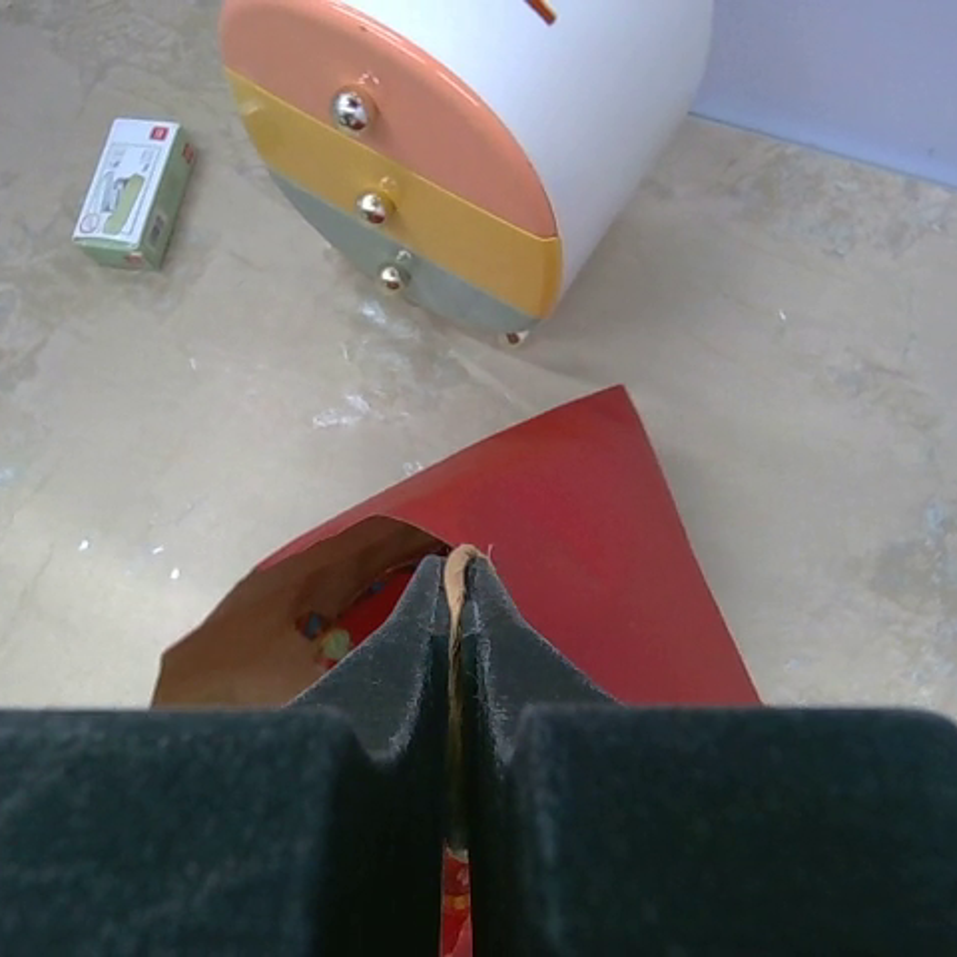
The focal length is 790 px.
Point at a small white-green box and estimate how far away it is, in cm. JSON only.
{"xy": [126, 218], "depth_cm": 57.3}
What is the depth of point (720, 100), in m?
0.605
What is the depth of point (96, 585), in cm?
53.9
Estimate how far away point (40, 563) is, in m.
0.546
